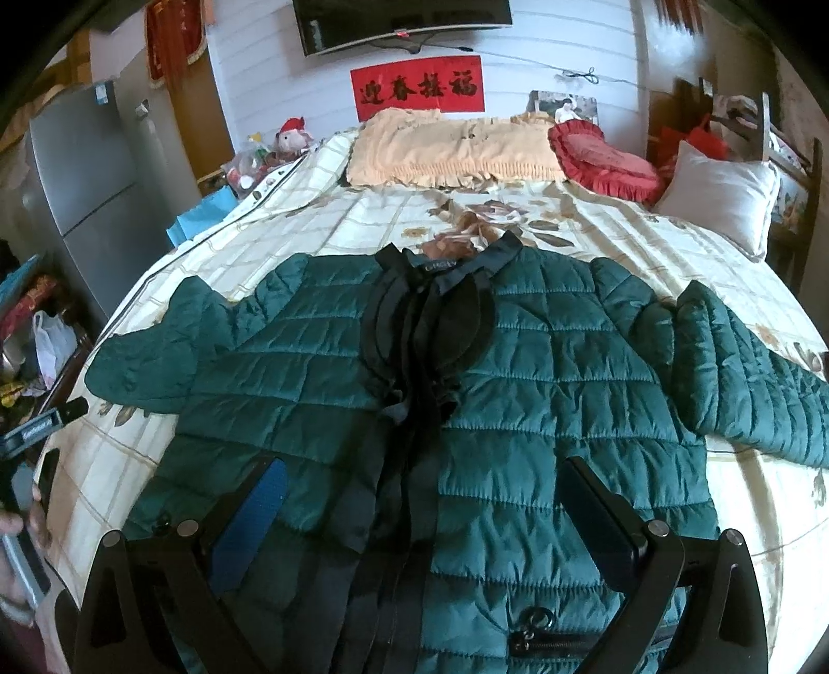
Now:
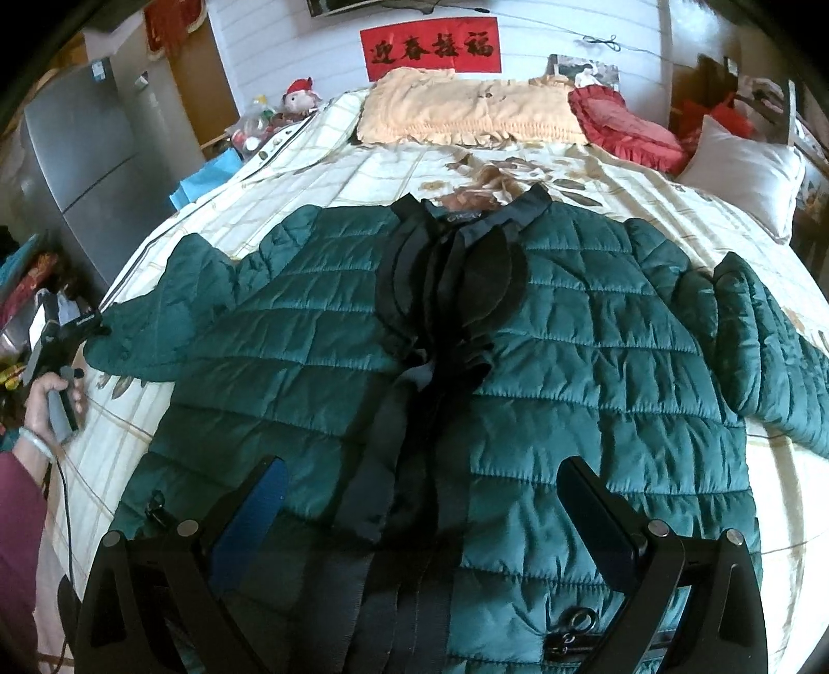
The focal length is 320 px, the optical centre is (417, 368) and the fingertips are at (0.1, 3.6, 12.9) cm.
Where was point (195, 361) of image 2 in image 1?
[198, 396]
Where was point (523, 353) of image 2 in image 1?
[487, 390]
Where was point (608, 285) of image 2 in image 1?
[569, 324]
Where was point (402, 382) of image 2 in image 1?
[382, 418]
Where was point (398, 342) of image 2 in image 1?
[379, 384]
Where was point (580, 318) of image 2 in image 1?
[542, 357]
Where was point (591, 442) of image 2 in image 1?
[546, 466]
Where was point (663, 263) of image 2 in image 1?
[625, 298]
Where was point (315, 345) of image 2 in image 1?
[306, 386]
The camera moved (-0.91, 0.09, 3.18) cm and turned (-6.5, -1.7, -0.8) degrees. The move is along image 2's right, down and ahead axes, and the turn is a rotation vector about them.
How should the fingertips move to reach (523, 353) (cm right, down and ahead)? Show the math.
In image 1: (487, 390)
Lens distortion: too large to triangulate
Depth by eye ≈ 18.9 cm
Right of the camera = (x - centre x) · depth / focal length = (523 - 417) · 18.9 / 320 = 6.3 cm
Down from the camera = (y - centre y) · depth / focal length = (353 - 368) · 18.9 / 320 = -0.9 cm
Offset = (right, down, depth) - fingertips = (6.3, -0.9, 18.9) - (0.1, 3.6, 12.9) = (6.2, -4.5, 6.0) cm
Between the fingers? no
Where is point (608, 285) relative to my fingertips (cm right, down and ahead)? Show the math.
In image 1: (569, 324)
Lens distortion: too large to triangulate
Depth by eye ≈ 21.1 cm
Right of the camera ≈ 14.8 cm
Down from the camera ≈ -6.5 cm
Offset = (right, down, depth) - fingertips = (14.8, -6.5, 21.1) - (0.1, 3.6, 12.9) = (14.7, -10.1, 8.2) cm
Between the fingers? no
